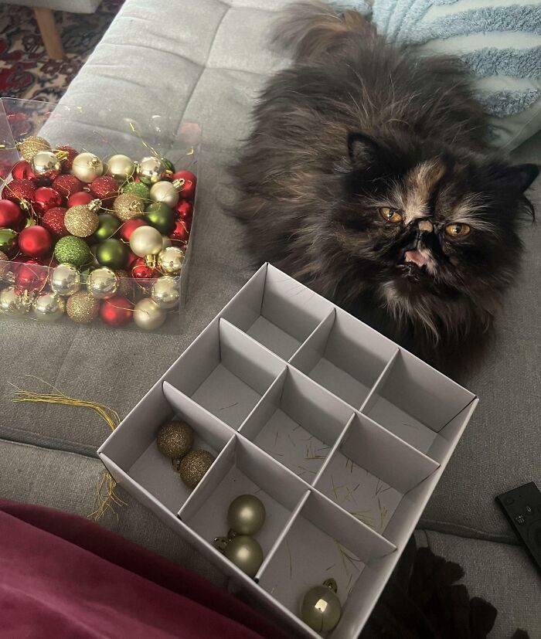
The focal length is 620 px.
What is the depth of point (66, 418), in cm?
53.5
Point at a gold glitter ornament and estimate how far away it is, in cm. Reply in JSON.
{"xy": [175, 439], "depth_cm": 51.3}
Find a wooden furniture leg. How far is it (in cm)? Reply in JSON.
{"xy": [49, 32], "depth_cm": 104.8}
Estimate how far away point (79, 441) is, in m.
0.53
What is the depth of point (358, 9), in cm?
74.3
